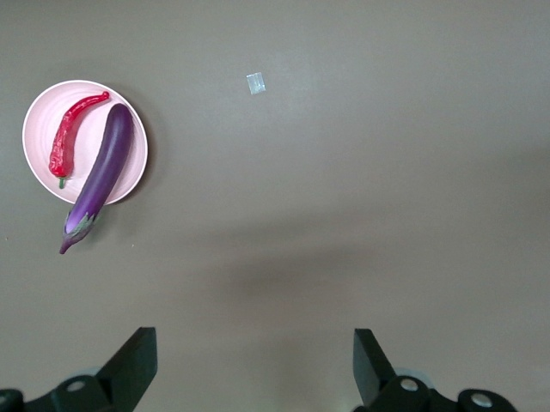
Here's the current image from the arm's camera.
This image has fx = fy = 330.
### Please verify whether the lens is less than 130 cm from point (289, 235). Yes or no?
yes

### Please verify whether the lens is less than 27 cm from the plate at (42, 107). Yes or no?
no

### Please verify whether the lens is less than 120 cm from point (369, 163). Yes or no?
yes

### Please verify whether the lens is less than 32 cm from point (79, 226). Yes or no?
no

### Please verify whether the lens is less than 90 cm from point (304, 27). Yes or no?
yes

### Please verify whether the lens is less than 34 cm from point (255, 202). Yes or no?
no

